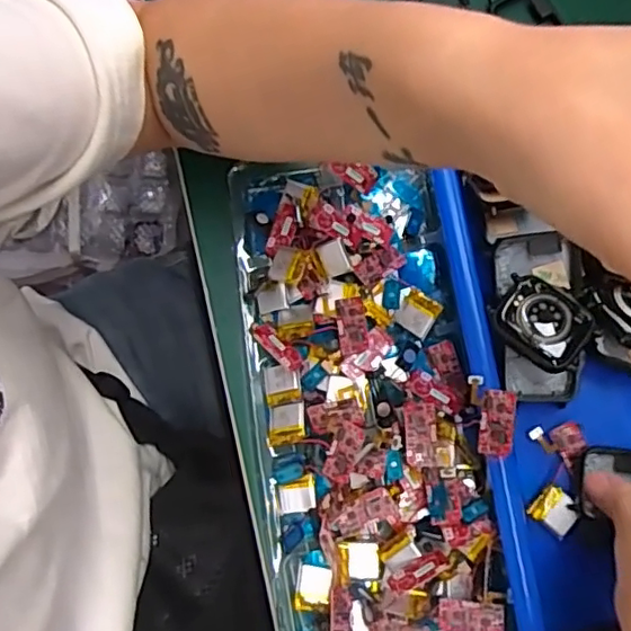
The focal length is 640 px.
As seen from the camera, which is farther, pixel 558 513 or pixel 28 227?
pixel 28 227

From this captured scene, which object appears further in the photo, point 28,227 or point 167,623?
point 28,227

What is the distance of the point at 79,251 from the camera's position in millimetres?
902

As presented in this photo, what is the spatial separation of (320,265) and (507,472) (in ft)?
0.455

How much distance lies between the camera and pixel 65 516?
326mm

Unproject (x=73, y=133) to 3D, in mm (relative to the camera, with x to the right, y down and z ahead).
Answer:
(-98, -74, 261)

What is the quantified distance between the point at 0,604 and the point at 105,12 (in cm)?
24.1

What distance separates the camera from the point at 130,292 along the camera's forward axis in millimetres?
527

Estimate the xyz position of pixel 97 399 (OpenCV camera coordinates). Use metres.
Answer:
(-0.141, 0.054, 0.418)

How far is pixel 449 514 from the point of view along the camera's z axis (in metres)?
0.297

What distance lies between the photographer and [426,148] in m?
0.195

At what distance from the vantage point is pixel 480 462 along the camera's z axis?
0.310 meters

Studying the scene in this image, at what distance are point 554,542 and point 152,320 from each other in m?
0.345

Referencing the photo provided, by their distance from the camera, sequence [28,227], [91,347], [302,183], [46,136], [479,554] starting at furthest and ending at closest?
[28,227], [91,347], [302,183], [479,554], [46,136]

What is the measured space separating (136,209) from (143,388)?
1.482ft

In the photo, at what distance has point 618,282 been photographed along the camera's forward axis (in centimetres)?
31.0

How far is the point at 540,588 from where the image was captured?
0.999 feet

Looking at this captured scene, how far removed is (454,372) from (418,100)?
184 millimetres

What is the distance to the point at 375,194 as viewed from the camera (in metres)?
0.355

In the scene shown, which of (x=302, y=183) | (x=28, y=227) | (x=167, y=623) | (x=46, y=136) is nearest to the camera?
(x=46, y=136)

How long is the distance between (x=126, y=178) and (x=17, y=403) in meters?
0.701

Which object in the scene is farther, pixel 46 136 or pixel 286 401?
pixel 286 401

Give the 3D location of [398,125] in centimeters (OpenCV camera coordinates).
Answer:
(2.5, -5.7, 19.2)
